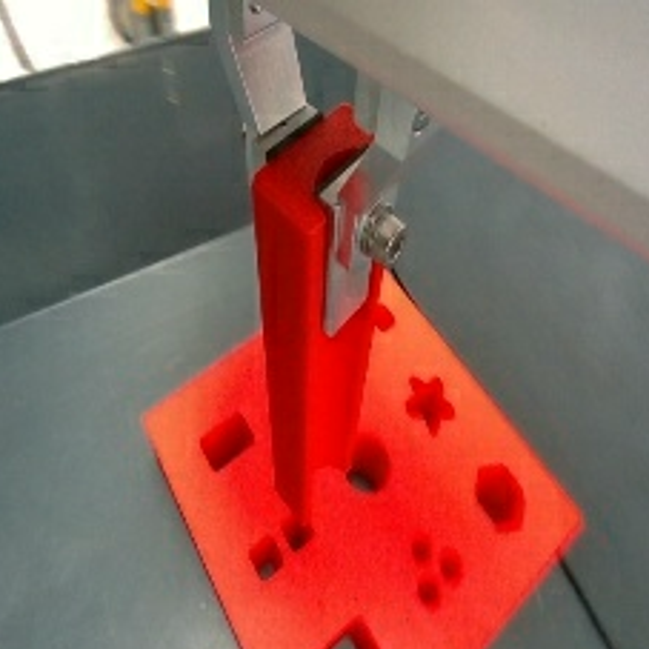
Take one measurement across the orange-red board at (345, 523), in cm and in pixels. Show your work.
Actual size ≈ 22.9 cm
Edge pixels: (228, 611), (498, 409)
Size in the image = √((498 - 228)² + (611 - 409)²) = 337 px
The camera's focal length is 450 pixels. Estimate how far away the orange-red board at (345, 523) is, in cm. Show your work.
Distance from the camera = focal length × actual size / size in the image = 450 × 22.9 / 337 = 30.6 cm
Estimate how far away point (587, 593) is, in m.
0.33
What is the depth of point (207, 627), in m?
0.32
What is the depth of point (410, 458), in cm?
32.5
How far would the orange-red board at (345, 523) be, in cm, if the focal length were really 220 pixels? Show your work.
Distance from the camera = focal length × actual size / size in the image = 220 × 22.9 / 337 = 14.9 cm
